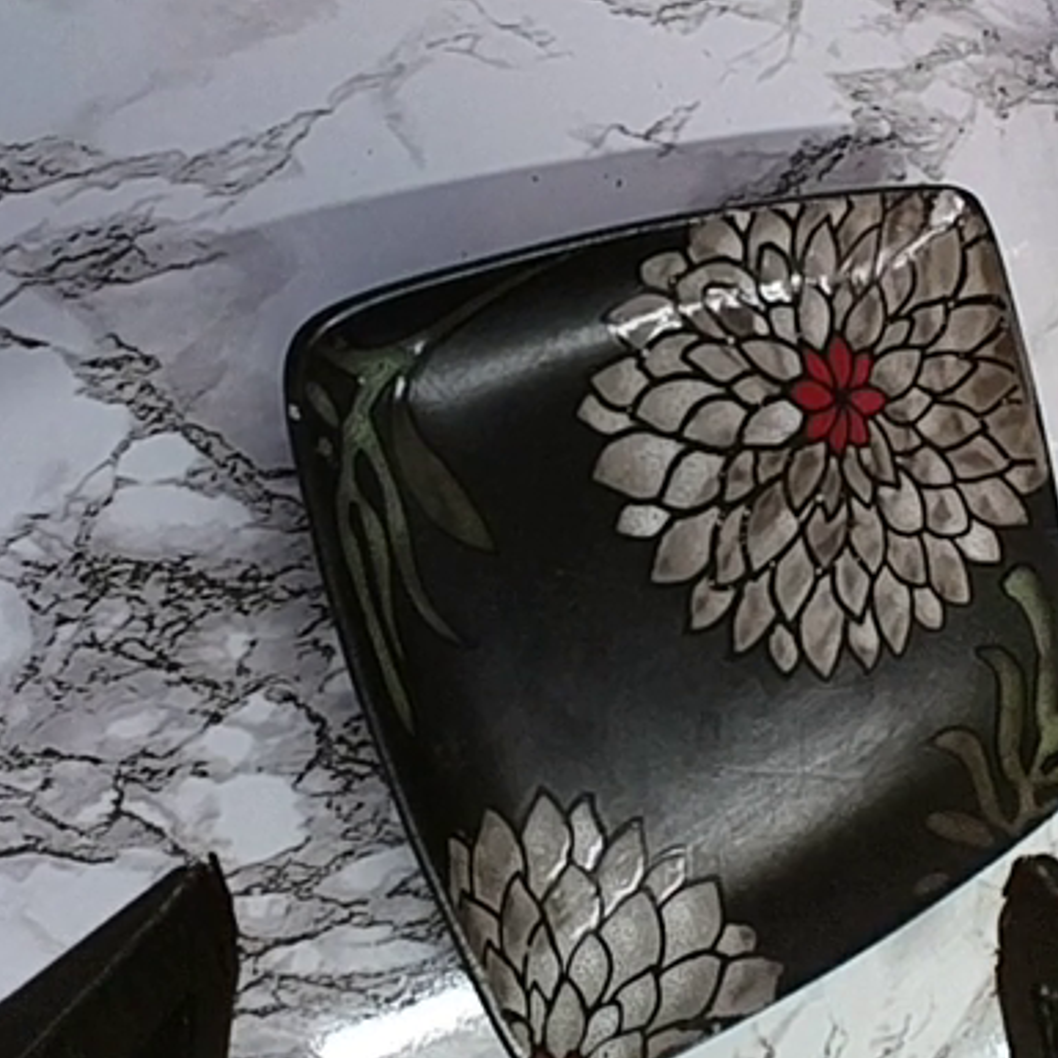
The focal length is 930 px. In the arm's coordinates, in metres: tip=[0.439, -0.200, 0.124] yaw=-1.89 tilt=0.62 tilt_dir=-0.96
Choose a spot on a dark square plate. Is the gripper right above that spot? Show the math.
Dark square plate: at (688, 534)
Spot straight below the gripper: (431, 739)
Gap right in the image ≈ 0.065 m
Gap up in the image ≈ 0.040 m
Image right, in the arm's axes = (cos(yaw), sin(yaw)) = (cos(-1.89), sin(-1.89)) = (-0.314, -0.949)
Image up, in the arm's axes = (-sin(yaw), cos(yaw)) = (0.949, -0.314)
Move = gap right × image right + gap up × image up = 0.065 × (-0.314, -0.949) + 0.040 × (0.949, -0.314) = (0.018, -0.074) m
Goal = tip + move = (0.439, -0.200) + (0.018, -0.074) = (0.457, -0.274) m
Distance to move = √(0.018² + (-0.074)²) = 0.076 m
Lined up (within 0.02 m)? 0.076 ≥ 0.02, so no
